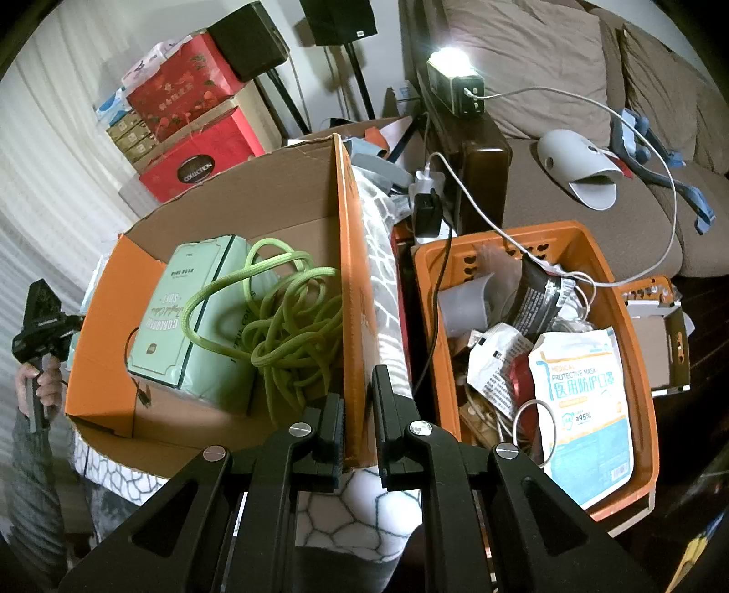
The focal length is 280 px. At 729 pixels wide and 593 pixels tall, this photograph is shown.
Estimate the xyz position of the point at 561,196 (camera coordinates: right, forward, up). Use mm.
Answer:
(428, 448, 225)

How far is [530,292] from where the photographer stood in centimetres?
23.8

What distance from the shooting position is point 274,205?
0.899ft

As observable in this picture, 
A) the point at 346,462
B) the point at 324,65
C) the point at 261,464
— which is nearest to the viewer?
the point at 261,464

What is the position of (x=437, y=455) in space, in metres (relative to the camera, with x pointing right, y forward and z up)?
(0.022, 0.067, -0.042)

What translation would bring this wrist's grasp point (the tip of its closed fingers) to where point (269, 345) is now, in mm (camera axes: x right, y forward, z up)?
(-55, 35, 11)

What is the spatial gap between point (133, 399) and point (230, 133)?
1.943 feet

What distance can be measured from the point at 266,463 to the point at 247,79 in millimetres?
871

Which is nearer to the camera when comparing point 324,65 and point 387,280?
point 387,280

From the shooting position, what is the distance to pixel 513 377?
22.2 centimetres

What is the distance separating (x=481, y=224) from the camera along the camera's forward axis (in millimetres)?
410

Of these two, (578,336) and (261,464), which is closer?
(261,464)

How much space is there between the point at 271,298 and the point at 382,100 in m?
1.051

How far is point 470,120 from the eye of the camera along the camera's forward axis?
371 mm

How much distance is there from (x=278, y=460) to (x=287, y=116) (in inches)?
42.44

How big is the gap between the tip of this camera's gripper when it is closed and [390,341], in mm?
94

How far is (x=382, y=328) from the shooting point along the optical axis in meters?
0.220

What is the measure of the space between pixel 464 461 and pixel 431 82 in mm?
623

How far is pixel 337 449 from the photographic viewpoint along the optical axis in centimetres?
7.6

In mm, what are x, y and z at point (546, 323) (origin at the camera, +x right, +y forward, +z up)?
(190, 236, -20)

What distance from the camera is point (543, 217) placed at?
1.425ft

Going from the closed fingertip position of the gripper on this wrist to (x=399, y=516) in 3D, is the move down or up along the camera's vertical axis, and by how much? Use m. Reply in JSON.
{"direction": "down", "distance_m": 0.103}

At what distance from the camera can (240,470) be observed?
0.214ft

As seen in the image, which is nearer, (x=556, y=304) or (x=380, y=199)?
(x=556, y=304)

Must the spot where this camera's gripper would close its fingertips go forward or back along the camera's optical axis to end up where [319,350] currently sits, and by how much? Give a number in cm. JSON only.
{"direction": "forward", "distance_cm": 3.0}

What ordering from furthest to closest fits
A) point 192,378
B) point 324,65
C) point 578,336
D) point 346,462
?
point 324,65, point 578,336, point 192,378, point 346,462

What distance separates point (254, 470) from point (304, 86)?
3.784 ft
